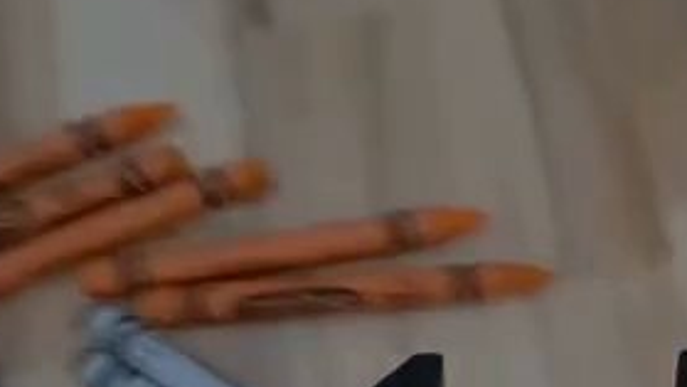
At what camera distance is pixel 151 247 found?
0.195 metres

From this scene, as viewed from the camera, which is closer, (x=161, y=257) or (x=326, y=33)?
(x=161, y=257)

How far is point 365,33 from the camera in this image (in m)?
0.209

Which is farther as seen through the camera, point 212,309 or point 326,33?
point 326,33

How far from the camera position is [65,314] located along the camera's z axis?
193 mm

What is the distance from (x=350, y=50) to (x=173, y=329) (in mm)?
80

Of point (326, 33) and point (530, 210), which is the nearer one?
point (530, 210)

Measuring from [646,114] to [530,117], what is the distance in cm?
2.9

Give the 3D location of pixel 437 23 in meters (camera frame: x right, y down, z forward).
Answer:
(0.024, -0.043, 0.207)

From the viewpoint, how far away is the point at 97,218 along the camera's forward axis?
19.4cm

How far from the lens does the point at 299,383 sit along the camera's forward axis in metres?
0.180

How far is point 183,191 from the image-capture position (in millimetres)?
194

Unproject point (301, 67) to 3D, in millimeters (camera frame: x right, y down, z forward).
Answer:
(-10, -31, 208)

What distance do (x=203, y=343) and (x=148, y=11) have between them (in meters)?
0.088

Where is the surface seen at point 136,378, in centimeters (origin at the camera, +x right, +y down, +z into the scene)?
(-4.4, 4.0, 18.0)

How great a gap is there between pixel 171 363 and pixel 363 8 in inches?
3.92

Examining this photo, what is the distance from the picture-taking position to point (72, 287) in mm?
196

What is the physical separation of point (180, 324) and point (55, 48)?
81mm

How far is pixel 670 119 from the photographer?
0.190m

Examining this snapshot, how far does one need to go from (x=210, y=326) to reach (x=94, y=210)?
3.9 centimetres

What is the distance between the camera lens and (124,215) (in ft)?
0.634
